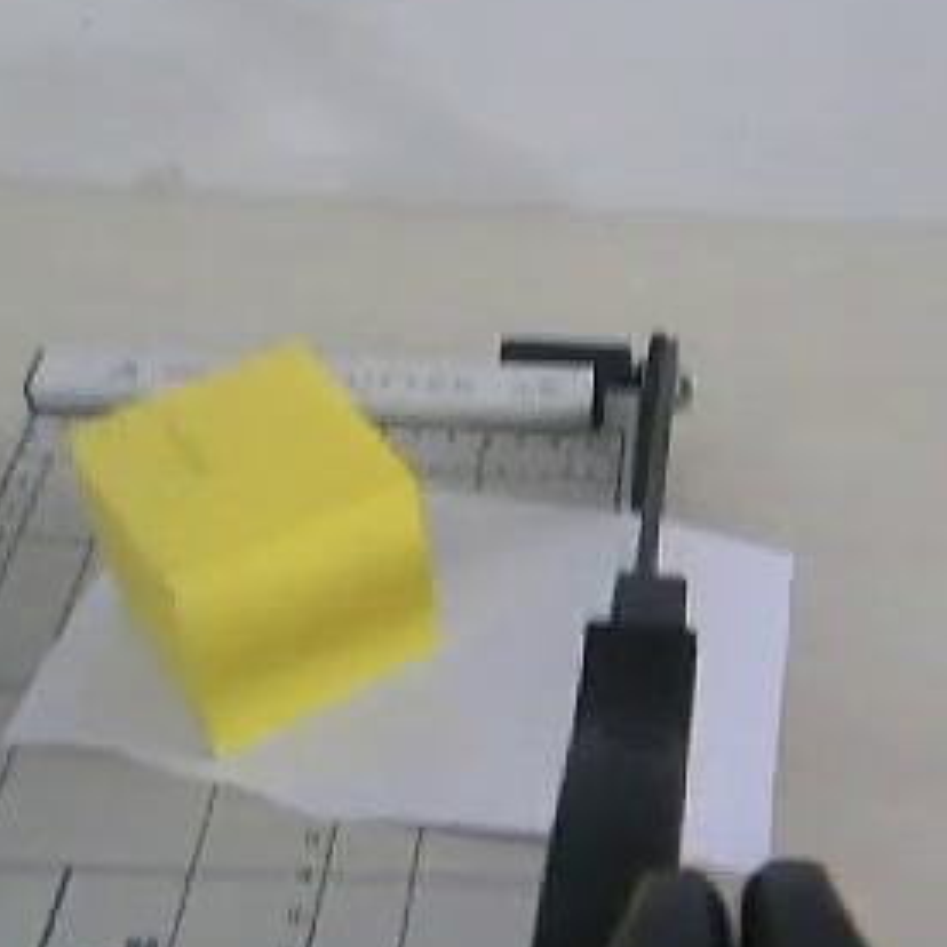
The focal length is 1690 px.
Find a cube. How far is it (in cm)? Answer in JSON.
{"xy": [265, 533], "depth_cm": 37.8}
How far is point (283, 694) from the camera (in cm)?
40.5
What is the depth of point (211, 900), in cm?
37.9
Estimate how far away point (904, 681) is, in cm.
47.5
